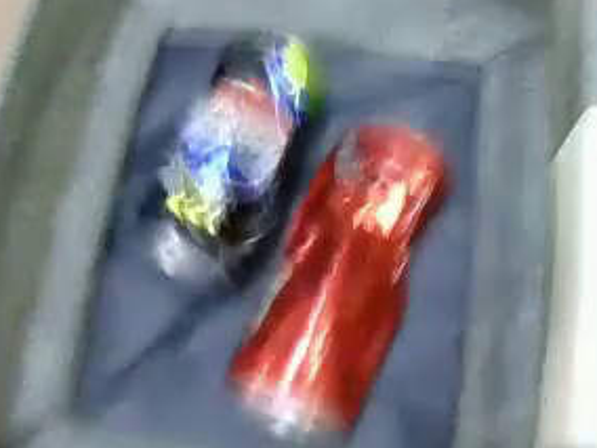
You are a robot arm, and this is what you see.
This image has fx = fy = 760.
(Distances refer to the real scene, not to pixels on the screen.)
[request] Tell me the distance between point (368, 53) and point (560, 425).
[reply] approximately 21.4 cm
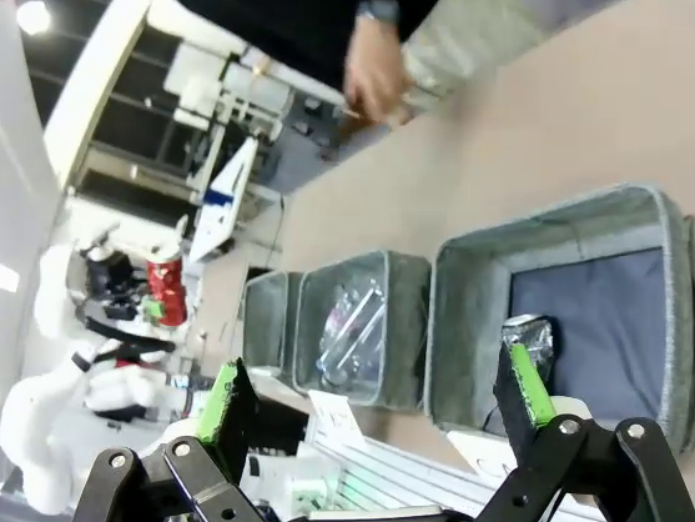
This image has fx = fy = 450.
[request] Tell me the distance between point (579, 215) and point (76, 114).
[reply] approximately 550.4 cm
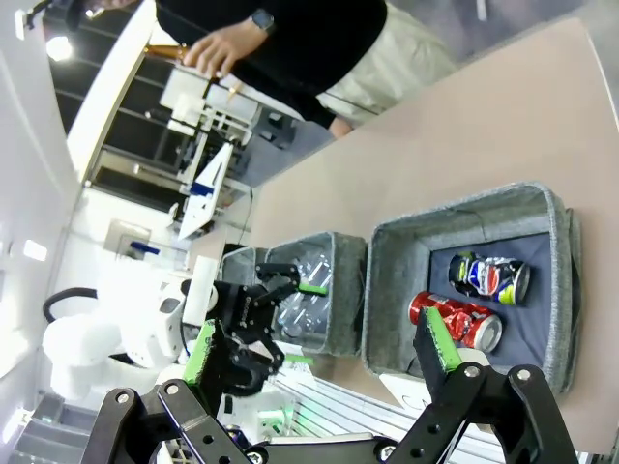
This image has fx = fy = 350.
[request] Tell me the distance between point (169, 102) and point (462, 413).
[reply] approximately 573.0 cm
